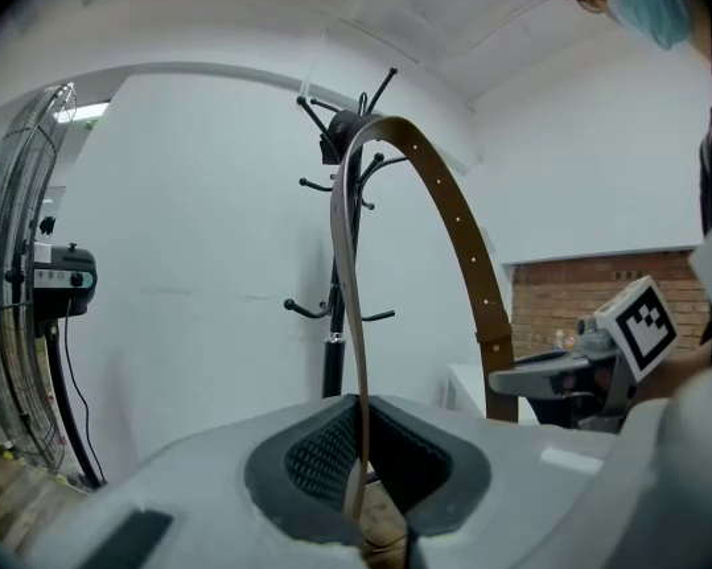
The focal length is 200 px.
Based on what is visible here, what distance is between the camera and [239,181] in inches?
27.23

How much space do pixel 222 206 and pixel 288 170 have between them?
0.308 metres

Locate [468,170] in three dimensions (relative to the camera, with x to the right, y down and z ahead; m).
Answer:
(0.839, -0.879, 1.296)

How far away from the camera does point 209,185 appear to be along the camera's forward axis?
639mm

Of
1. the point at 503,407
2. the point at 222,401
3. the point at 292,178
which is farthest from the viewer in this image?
the point at 292,178

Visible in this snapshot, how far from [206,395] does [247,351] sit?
24.3 cm

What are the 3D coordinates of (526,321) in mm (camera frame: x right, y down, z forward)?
(1181, 238, 1107)

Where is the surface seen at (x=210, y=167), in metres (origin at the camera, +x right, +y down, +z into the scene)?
(-0.572, -0.473, 0.639)

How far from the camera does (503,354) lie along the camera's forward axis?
6.94 inches

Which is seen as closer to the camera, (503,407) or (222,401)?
(503,407)

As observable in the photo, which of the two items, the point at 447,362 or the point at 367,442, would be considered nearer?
the point at 367,442

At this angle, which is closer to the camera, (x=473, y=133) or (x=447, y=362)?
(x=447, y=362)

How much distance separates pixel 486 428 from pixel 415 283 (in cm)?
103.1

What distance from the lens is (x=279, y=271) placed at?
29.56 inches

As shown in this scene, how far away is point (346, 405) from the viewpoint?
0.088 m

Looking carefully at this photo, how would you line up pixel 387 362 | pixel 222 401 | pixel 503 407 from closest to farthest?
1. pixel 503 407
2. pixel 222 401
3. pixel 387 362

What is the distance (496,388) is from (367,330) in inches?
29.96

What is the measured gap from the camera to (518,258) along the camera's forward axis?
1.105 metres

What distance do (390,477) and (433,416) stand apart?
40mm

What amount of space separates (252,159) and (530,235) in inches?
63.38

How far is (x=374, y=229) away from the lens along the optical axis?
952 millimetres

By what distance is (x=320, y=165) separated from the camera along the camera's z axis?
840 millimetres

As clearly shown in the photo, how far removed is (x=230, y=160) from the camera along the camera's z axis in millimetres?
673
